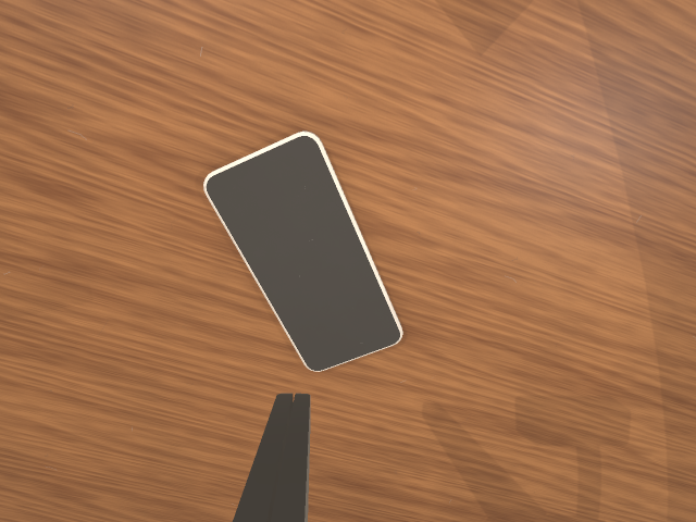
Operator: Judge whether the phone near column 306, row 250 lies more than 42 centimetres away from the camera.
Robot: Nope
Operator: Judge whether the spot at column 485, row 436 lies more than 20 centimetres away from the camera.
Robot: Yep
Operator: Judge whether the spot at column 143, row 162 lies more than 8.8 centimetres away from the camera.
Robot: Yep
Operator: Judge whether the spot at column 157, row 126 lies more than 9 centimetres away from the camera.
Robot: Yep
